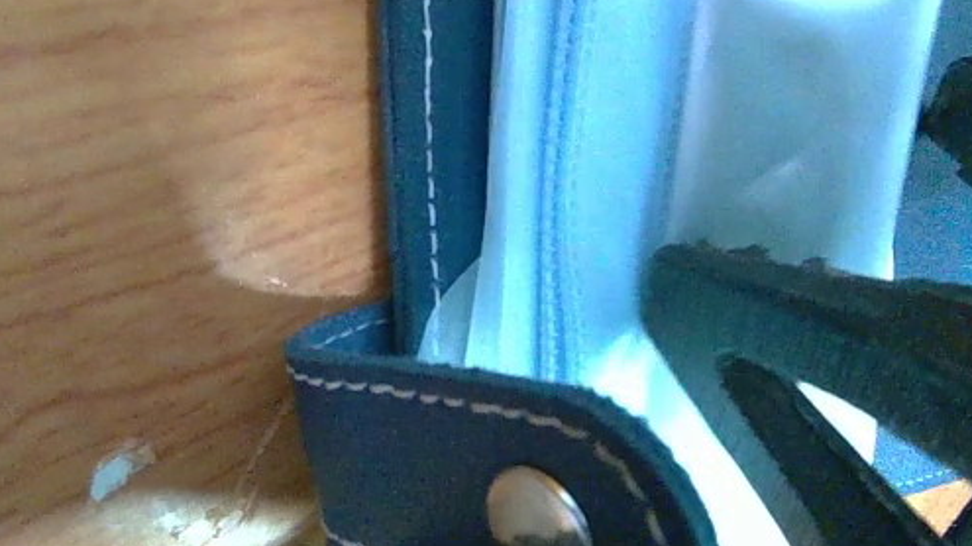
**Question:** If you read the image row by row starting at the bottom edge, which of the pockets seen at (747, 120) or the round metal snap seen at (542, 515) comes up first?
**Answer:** The round metal snap

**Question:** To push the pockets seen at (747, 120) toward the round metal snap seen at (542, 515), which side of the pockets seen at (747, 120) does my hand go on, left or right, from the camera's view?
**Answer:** Right

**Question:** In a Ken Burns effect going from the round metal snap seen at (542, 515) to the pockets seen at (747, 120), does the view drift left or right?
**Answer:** Right

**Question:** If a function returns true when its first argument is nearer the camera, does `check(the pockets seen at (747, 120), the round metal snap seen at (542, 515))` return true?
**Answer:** No

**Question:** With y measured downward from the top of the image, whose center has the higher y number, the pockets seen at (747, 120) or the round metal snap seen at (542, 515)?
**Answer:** The round metal snap

